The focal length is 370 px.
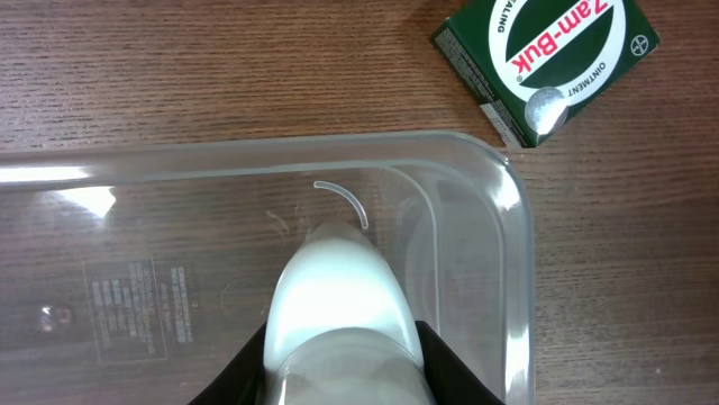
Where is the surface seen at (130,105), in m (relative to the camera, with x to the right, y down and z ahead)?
(-0.093, -0.040, 0.149)

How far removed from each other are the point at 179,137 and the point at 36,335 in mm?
107

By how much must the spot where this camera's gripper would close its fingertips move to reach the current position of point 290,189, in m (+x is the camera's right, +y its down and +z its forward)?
(-0.029, -0.040, 0.067)

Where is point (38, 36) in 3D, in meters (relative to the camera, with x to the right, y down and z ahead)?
(-0.125, -0.065, 0.142)

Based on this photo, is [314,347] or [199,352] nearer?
[314,347]

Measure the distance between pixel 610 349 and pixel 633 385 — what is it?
2.7 cm

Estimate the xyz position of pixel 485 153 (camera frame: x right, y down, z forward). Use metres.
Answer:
(0.061, -0.022, 0.170)

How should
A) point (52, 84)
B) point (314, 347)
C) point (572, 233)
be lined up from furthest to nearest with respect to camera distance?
point (572, 233)
point (52, 84)
point (314, 347)

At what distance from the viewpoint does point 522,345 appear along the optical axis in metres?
0.19

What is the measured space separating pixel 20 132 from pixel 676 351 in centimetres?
33.4

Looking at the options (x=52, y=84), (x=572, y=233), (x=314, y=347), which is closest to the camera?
(x=314, y=347)

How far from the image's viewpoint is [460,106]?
0.541 feet

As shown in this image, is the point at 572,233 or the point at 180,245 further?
the point at 572,233

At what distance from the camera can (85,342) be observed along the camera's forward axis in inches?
6.28

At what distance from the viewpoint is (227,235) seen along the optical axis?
0.16 metres

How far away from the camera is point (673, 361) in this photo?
0.20 metres

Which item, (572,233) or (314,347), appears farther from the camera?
(572,233)

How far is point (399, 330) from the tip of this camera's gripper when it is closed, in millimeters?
20

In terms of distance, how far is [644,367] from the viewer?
19.7 cm

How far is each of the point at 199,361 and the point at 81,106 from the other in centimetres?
12.1

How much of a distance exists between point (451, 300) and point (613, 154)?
10.7cm

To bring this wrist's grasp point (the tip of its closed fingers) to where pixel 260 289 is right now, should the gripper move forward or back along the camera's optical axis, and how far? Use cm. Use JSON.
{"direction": "forward", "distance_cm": 7.1}

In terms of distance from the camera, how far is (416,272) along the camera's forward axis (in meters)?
0.18

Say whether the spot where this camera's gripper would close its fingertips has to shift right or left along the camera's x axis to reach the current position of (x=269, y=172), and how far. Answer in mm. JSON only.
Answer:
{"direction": "left", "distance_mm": 38}

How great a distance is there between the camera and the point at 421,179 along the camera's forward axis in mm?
169

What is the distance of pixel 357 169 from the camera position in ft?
0.54
